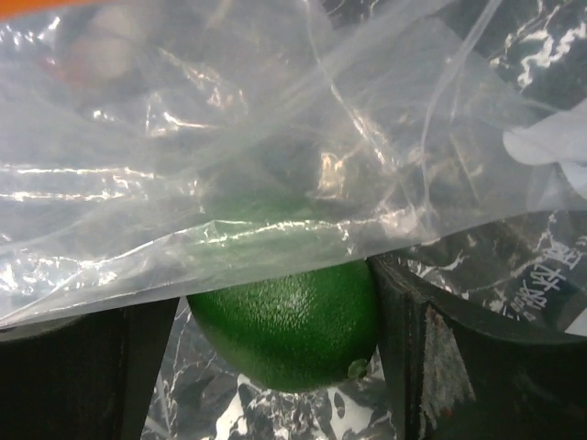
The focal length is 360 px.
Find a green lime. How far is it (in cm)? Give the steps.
Pixel: (289, 324)
Endpoints: (279, 279), (302, 392)
Span in the image = sqrt((302 - 279)^2 + (392 - 279)^2) = 115 px
Actual span ≈ 3.7 cm
Distance = focal length * actual span / span in the image = 360 * 3.7 / 115 = 11.6 cm
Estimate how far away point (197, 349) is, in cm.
20.9
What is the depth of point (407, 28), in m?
0.161
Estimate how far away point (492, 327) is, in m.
0.073
